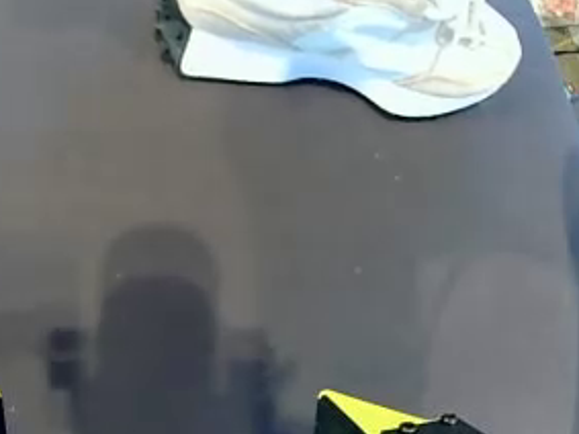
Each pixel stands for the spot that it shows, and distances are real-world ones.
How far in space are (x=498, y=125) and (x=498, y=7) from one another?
0.554 feet

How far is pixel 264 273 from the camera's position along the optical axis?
26.5 centimetres

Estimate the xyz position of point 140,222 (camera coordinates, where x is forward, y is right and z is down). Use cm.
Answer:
(24.9, -8.9, 0.3)

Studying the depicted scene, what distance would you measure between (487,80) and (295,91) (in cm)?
15.0

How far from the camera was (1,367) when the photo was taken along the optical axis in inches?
8.00

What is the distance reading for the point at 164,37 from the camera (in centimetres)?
26.7

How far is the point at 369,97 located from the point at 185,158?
138 mm

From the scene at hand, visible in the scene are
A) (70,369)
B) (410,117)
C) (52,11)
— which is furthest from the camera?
(410,117)

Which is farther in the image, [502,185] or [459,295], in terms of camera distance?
[502,185]

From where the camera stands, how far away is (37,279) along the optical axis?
8.74 inches

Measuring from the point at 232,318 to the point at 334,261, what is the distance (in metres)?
0.076

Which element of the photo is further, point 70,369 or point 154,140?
point 154,140

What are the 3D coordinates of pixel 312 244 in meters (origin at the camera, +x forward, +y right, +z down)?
(0.279, 0.015, 0.017)

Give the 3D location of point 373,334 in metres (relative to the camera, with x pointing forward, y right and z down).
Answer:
(0.279, 0.059, 0.076)

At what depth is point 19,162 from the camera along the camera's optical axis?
233 mm

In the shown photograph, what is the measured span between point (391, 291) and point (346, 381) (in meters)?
0.067

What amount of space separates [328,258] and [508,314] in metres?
0.173

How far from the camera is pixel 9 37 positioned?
248 millimetres

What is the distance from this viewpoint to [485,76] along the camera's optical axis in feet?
0.956

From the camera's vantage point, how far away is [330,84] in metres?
0.311

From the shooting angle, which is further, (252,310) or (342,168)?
(342,168)

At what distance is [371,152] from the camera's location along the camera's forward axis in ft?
1.011

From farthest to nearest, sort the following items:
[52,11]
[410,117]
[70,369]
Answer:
[410,117], [52,11], [70,369]
